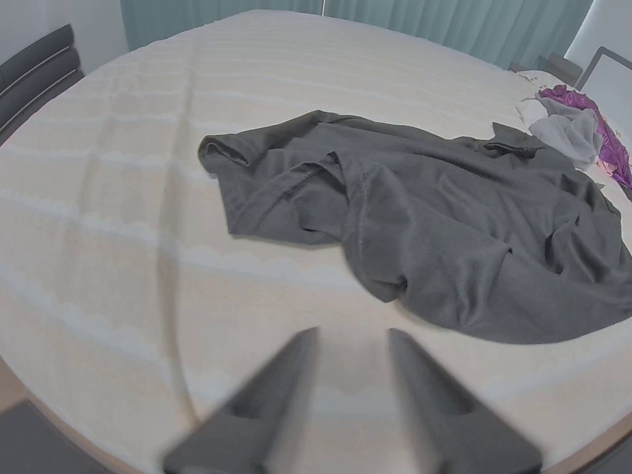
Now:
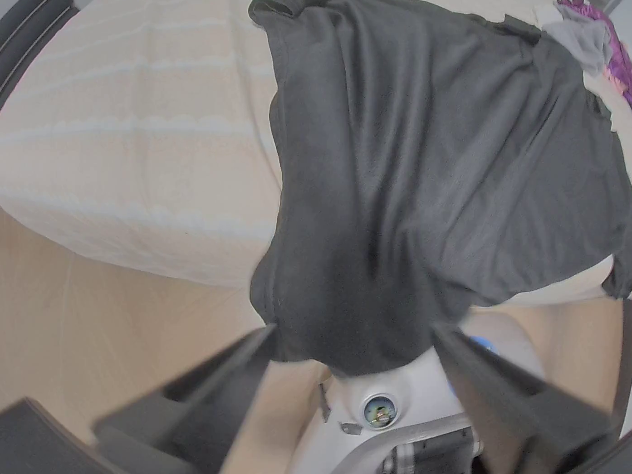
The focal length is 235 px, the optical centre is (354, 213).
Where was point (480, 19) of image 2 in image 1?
[471, 142]
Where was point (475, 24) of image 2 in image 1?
[466, 149]
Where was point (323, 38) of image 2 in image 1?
[275, 208]
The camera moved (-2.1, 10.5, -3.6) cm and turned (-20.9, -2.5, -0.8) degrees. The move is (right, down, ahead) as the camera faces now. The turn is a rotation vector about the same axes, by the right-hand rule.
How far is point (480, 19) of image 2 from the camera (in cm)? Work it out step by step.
Same point in image 1: (471, 142)
Lens distortion: too large to triangulate
Depth by eye ≈ 26.8 cm
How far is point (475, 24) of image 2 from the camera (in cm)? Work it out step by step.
Same point in image 1: (466, 149)
Lens distortion: too large to triangulate
Depth by eye ≈ 25.8 cm
